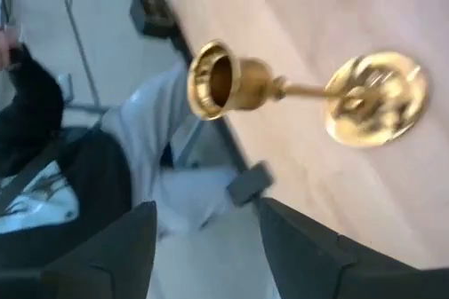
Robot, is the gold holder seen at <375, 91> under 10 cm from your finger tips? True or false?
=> False.
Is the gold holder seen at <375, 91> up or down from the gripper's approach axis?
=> Up.
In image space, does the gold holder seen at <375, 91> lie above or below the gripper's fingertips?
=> Above.
